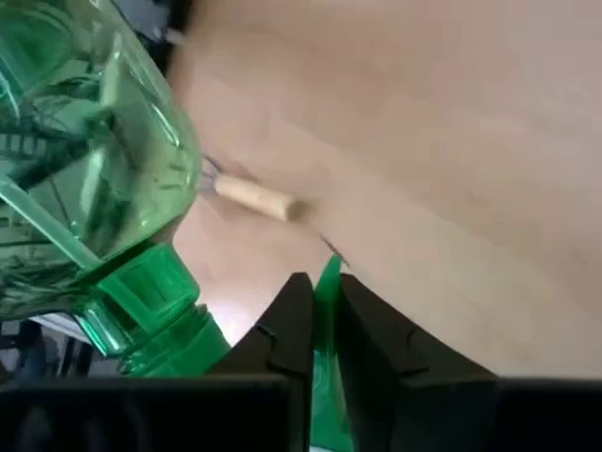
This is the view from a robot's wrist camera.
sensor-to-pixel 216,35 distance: 344 mm
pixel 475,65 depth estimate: 181 mm
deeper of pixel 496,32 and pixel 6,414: Pixel 496,32
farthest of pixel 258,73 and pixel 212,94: Pixel 212,94
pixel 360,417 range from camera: 80 mm
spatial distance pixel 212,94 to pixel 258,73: 64 mm
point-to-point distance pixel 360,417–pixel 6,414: 63 mm
